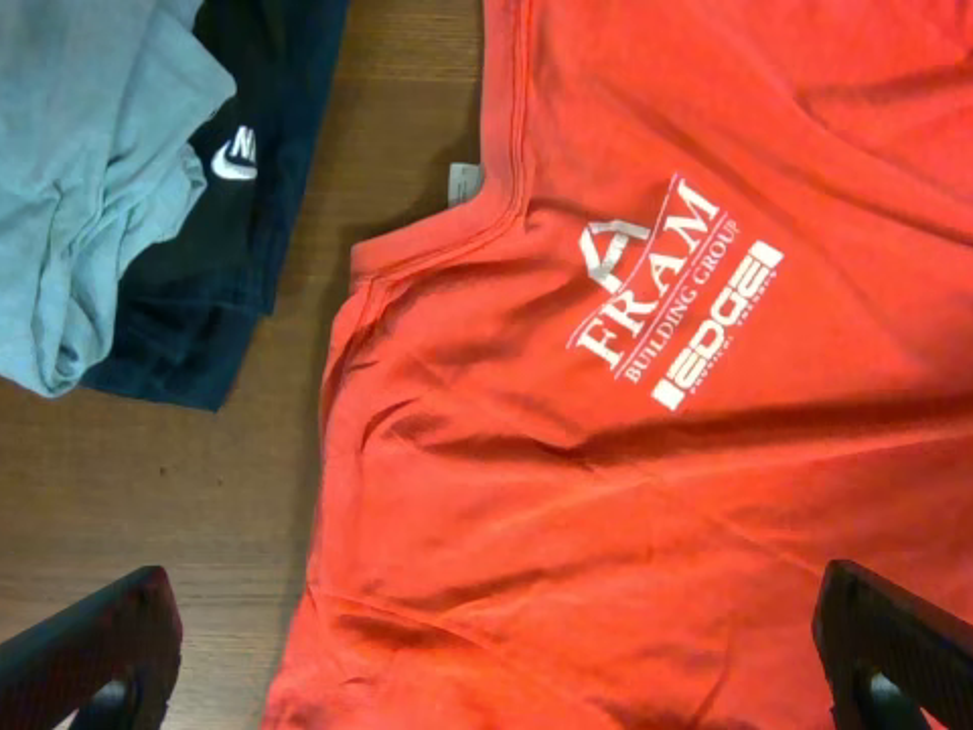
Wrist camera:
What horizontal direction in the frame should the dark garment near (197, 297) be shifted so that it lines up with the gripper? Answer: right
To avoid a collision with the grey garment near (35, 102), should the gripper sidestep left or right? Answer: right
Suppose the gripper slides to the right. Is it moving away from the shirt near (751, 353)? True or false? Answer: false
Measured against the shirt near (751, 353), does the logo near (238, 151) sit left or right in the frame? Answer: left
For reaching the grey garment near (35, 102), does the shirt near (751, 353) go up or down in the picture? Answer: up
